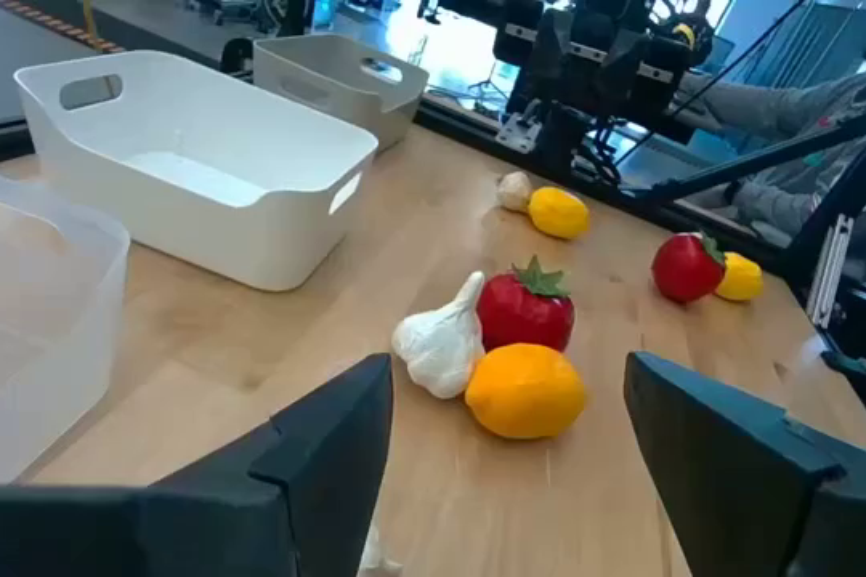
Pulled directly away from the camera, would the tomato located at x=688, y=265 lead the way ahead of the garlic bulb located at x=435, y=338?
Answer: yes
Listing the tomato located at x=688, y=265 and the yellow lemon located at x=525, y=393 by position from left to right, someone accidentally reversed the order. Which ended up last, the tomato located at x=688, y=265 or the yellow lemon?
Answer: the yellow lemon
If someone meant to list the yellow lemon and the tomato located at x=688, y=265 from left to right but mistakenly went right to left, which would they name first, the yellow lemon or the tomato located at x=688, y=265?
Answer: the tomato
In a depth map coloured red for near and blue for far, would the garlic bulb be redder than the tomato located at x=688, y=265?
Answer: yes
